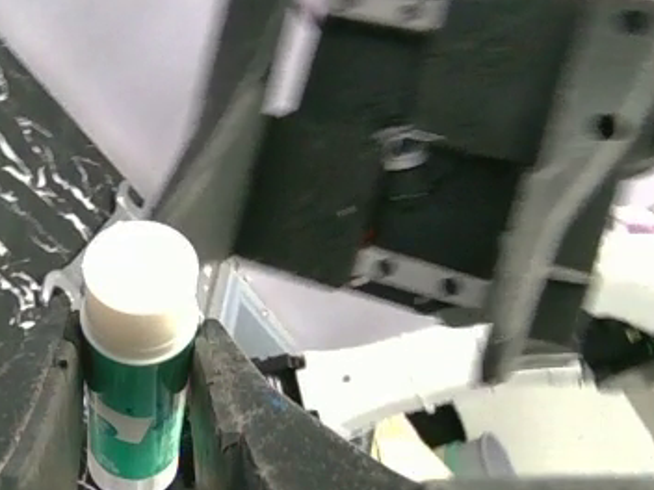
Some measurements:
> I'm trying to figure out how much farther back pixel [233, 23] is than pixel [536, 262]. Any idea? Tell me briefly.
4.6cm farther.
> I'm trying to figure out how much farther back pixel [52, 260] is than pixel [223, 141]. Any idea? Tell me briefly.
45.2cm farther.
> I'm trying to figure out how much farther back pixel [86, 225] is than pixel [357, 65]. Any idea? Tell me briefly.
45.8cm farther.
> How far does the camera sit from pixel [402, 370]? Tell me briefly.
62.0cm or so.
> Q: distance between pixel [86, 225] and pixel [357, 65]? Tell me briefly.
Straight line: 51.6cm.
